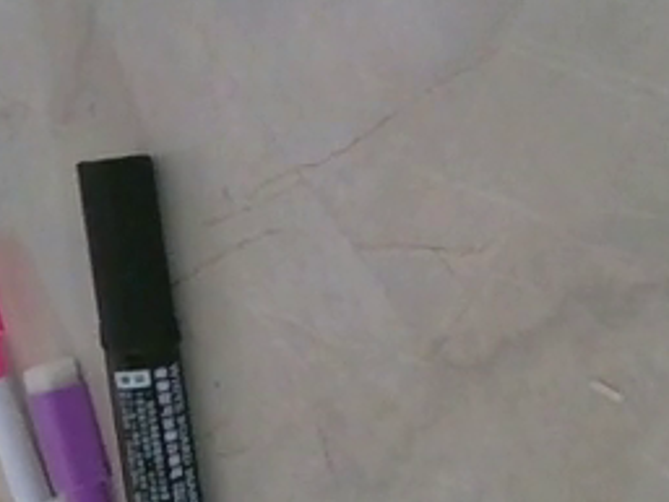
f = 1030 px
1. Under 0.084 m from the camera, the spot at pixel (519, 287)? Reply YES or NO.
NO
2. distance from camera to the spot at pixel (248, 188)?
19.0 cm
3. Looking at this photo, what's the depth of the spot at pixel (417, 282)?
16.4 cm
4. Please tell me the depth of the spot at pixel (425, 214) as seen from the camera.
16.1 cm
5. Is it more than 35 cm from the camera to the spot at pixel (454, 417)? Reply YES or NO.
NO
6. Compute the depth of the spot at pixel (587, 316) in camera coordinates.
14.2 cm
